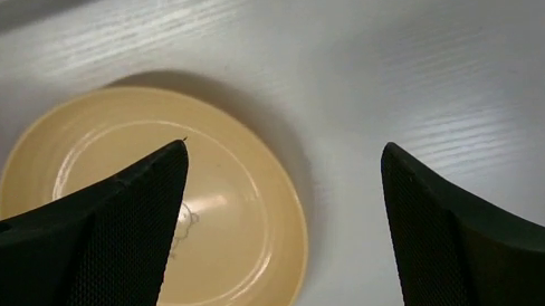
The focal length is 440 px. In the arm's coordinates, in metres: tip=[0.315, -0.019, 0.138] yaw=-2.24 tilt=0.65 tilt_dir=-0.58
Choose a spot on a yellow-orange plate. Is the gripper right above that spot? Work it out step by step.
Yellow-orange plate: at (239, 248)
Where the gripper would land: (306, 80)
Error right in the image ≈ -0.046 m
Error up in the image ≈ -0.118 m
Image right, in the arm's axes = (cos(yaw), sin(yaw)) = (cos(-2.24), sin(-2.24)) = (-0.620, -0.784)
Image up, in the arm's axes = (-sin(yaw), cos(yaw)) = (0.784, -0.620)
Move = error right * image right + error up * image up = -0.046 * (-0.620, -0.784) + (-0.118) * (0.784, -0.620) = (-0.064, 0.109) m
Target = tip + move = (0.315, -0.019) + (-0.064, 0.109) = (0.251, 0.090) m
Length of the move = sqrt((-0.064)^2 + 0.109^2) = 0.126 m
Lined up (within 0.02 m)? 0.126 >= 0.02, so no
